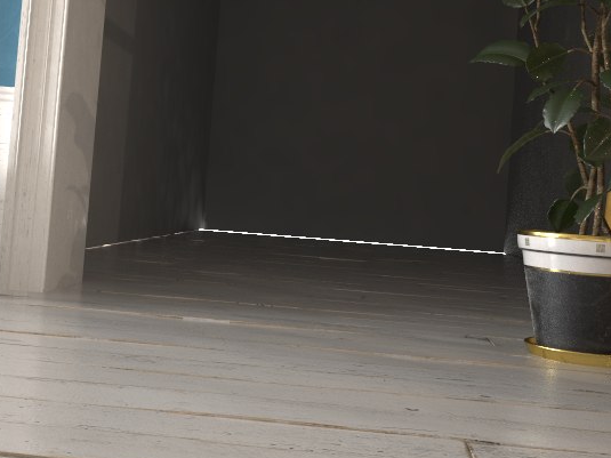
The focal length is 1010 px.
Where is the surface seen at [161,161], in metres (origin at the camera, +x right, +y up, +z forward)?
(-0.98, 0.46, 6.83)

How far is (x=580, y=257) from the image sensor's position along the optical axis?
234 cm

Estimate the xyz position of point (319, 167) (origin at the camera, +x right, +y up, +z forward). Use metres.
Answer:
(0.12, 0.55, 8.93)

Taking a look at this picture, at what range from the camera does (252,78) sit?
8.93 m

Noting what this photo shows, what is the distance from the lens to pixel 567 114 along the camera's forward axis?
2.34m

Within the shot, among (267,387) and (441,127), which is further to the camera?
(441,127)

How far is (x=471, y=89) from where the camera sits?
885cm

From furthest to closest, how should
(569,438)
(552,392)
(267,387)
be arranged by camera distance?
(552,392) → (267,387) → (569,438)

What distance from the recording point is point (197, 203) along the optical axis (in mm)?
8534

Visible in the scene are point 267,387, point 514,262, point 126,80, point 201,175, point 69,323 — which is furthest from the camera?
point 201,175

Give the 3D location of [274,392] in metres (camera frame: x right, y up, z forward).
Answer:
(-0.05, -0.27, 1.74)

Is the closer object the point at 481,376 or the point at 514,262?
the point at 481,376

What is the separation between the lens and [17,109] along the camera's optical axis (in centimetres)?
291

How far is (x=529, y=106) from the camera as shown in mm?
7940

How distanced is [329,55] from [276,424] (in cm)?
763

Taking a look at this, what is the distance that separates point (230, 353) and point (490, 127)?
7.06 metres

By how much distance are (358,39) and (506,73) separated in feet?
4.37

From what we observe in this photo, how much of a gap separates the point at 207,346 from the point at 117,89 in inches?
137

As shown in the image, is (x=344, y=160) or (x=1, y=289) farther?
(x=344, y=160)

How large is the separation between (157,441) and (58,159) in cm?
180

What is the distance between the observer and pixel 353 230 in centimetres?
893

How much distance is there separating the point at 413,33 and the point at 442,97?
2.03ft

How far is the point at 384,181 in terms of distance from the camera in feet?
29.2
